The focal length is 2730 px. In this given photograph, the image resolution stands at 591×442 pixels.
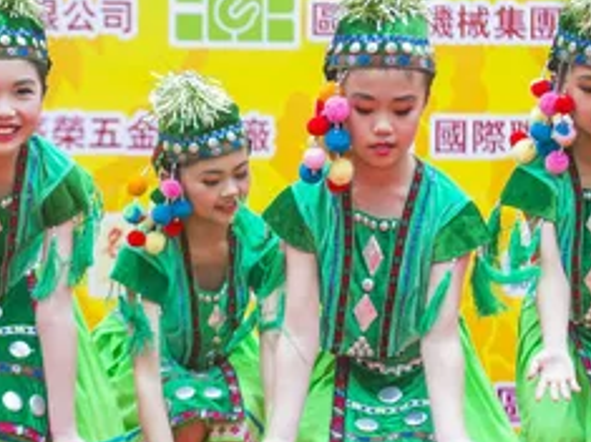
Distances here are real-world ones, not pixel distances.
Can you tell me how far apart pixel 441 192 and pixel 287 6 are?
11.4 feet

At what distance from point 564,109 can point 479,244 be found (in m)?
0.85

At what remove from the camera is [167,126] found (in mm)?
6407

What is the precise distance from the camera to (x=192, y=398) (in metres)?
6.54

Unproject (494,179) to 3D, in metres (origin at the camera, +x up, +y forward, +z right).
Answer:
(0.13, 8.44, 0.61)

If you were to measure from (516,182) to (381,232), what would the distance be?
890 millimetres

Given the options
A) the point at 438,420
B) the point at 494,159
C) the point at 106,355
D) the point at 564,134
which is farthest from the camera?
the point at 494,159

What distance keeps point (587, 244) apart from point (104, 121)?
2.81m

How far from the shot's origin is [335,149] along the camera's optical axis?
4.92 metres

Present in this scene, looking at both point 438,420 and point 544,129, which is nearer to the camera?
point 438,420

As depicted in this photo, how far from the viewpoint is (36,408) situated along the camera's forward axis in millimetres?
5663

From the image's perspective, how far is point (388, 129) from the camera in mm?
4899

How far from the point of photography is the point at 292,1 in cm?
839

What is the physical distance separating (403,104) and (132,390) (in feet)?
6.84

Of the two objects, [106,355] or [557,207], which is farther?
[106,355]

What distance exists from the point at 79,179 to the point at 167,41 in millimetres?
2654

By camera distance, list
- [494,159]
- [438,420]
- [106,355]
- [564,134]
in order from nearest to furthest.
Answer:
[438,420]
[564,134]
[106,355]
[494,159]

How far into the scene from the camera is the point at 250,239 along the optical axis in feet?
21.4

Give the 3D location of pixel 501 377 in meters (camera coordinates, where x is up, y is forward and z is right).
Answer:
(-0.49, 8.51, 0.64)

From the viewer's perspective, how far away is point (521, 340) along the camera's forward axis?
6.12 m

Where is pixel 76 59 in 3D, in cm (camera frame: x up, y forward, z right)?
(50, 833, -67)

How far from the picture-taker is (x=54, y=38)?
8340 mm

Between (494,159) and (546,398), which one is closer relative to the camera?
(546,398)
